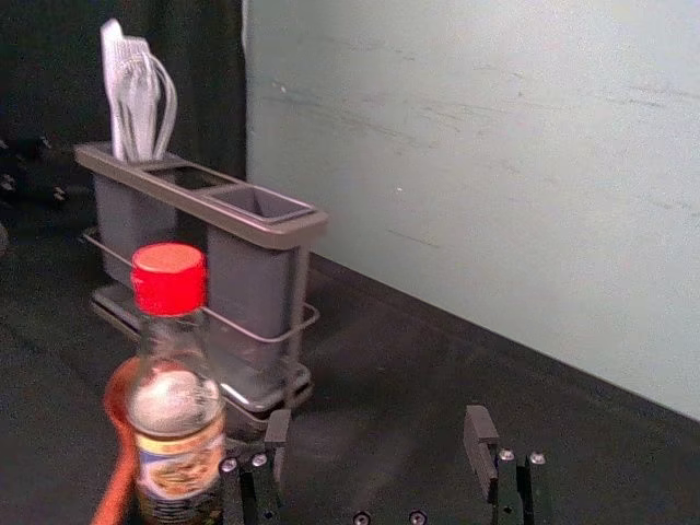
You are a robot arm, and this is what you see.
[request] How wide does the red cap seen at (168,272) measure? Give it in mm.
[reply] 29 mm
